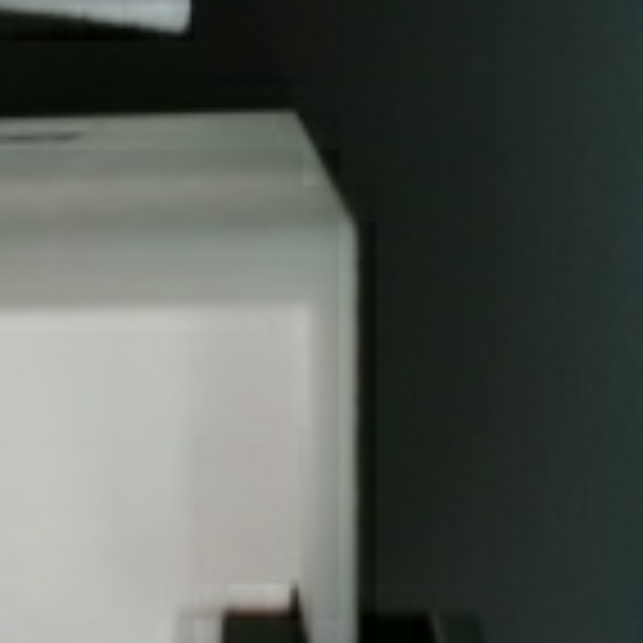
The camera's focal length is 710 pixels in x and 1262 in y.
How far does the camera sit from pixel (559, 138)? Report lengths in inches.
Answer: Pixel (559, 138) sits about 7.4 inches away.
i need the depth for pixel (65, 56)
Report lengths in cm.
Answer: The camera is 17.7 centimetres from pixel (65, 56).
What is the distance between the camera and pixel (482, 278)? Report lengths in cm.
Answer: Depth: 19.1 centimetres.
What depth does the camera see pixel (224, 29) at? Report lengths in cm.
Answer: 17.9 centimetres from the camera.
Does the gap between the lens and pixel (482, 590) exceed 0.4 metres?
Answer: no
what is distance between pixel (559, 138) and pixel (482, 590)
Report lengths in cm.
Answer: It comes to 7.1 centimetres.
